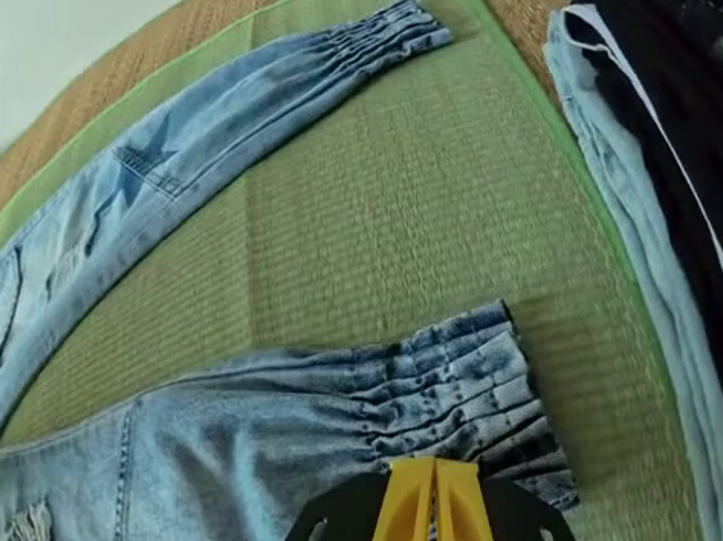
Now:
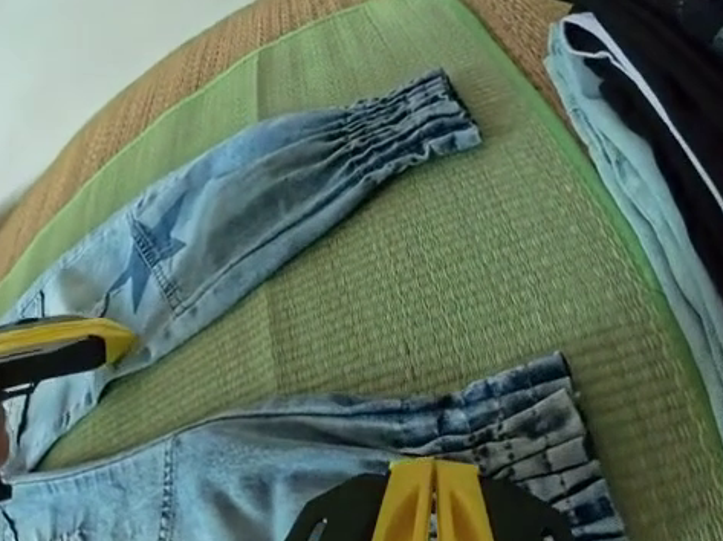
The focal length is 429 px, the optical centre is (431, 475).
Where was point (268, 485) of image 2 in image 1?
[228, 436]
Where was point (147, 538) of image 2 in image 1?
[107, 502]
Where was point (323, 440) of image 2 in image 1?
[279, 390]
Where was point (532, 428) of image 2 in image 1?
[478, 369]
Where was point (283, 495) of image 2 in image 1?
[242, 445]
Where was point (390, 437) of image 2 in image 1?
[341, 384]
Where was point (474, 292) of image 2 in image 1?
[423, 246]
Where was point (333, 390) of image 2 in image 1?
[288, 343]
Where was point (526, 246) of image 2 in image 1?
[473, 203]
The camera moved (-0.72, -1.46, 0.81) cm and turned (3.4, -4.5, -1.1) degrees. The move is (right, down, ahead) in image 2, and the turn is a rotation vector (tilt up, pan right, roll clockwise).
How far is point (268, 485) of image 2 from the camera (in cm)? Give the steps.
Match in image 1: (228, 436)
Lens distortion: too large to triangulate
Depth by eye ≈ 22.0 cm
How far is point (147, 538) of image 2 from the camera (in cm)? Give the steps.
Match in image 1: (107, 502)
Lens distortion: too large to triangulate
Depth by eye ≈ 25.3 cm
